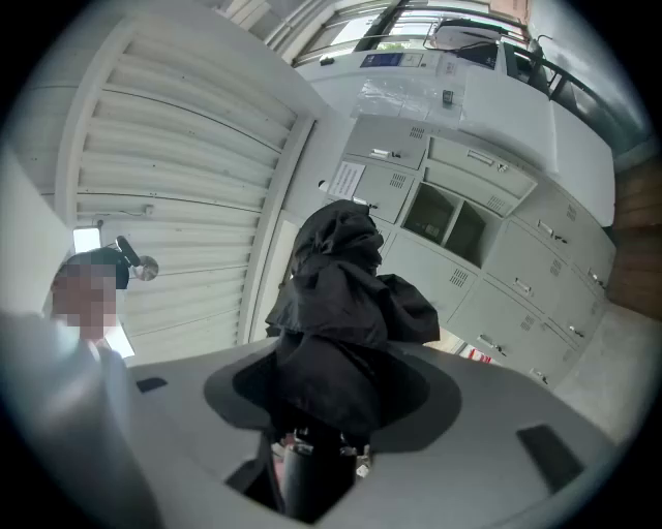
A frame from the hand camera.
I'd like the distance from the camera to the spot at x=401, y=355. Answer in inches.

It's about 3.0 in away.

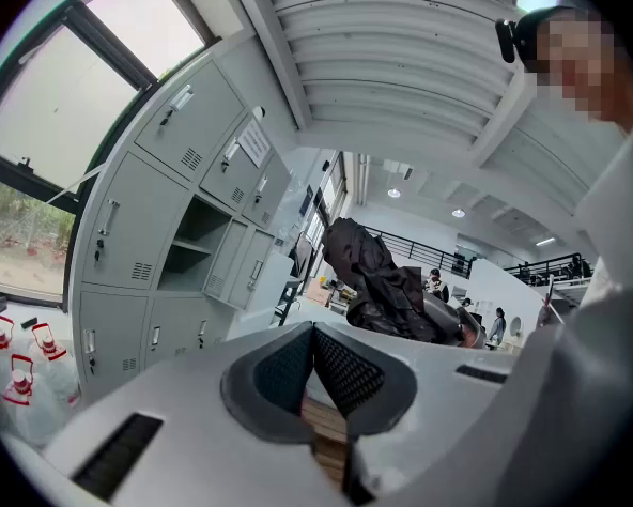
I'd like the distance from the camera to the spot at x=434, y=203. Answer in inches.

It's about 198.6 in away.

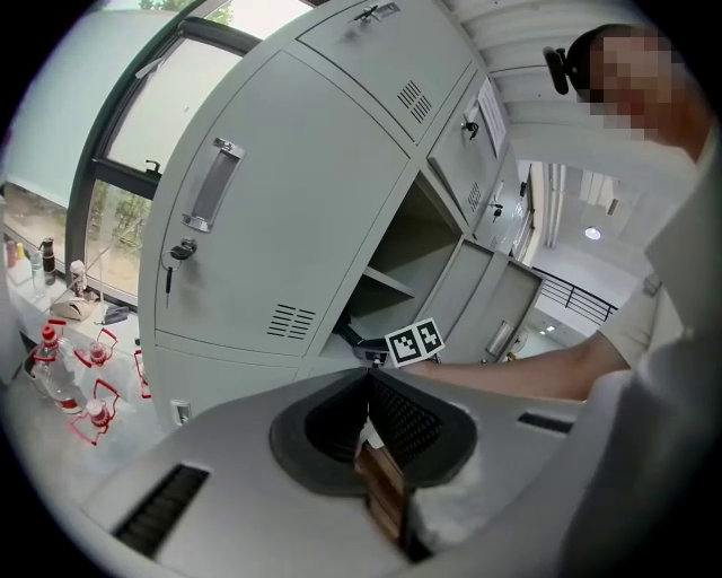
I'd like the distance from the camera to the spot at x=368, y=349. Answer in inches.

It's about 14.2 in away.

